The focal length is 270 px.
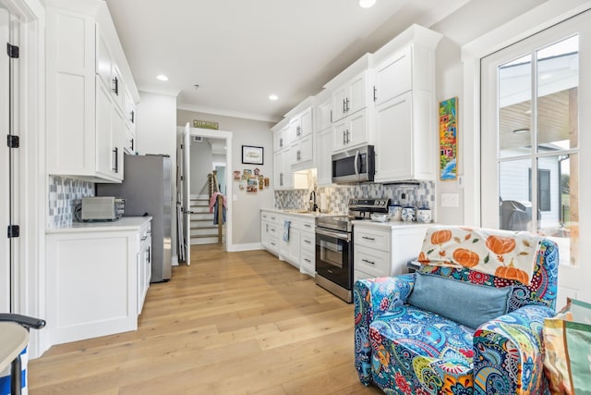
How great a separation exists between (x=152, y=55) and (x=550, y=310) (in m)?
4.26

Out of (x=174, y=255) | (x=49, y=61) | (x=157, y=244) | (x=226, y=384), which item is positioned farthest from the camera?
(x=174, y=255)

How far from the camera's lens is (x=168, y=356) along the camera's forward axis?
75.1 inches

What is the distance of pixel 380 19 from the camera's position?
2674 millimetres

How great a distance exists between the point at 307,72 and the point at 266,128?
222 centimetres

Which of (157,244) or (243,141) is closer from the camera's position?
(157,244)

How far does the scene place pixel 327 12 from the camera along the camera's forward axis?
101 inches

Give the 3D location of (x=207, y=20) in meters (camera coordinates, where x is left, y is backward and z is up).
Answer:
(0.88, -2.70, 1.75)

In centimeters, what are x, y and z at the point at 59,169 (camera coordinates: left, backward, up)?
(179, -206, 21)

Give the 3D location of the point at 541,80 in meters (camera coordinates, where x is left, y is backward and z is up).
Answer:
(-1.77, -1.96, 0.84)

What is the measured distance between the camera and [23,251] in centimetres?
187

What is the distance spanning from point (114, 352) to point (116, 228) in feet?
2.98

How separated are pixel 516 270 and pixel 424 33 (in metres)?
2.19

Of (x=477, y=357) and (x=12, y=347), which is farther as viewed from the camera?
(x=477, y=357)

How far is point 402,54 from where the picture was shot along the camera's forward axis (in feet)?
8.61

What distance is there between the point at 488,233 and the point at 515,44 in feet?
5.07

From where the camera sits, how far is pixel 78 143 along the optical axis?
2.12 metres

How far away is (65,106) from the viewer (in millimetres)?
2078

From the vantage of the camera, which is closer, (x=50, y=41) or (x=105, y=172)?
(x=50, y=41)

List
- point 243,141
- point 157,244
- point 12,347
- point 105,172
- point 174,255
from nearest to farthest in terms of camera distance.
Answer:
point 12,347 → point 105,172 → point 157,244 → point 174,255 → point 243,141

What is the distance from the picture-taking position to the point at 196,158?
8000 millimetres

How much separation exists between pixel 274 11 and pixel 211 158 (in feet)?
20.3

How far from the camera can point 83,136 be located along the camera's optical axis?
214 centimetres
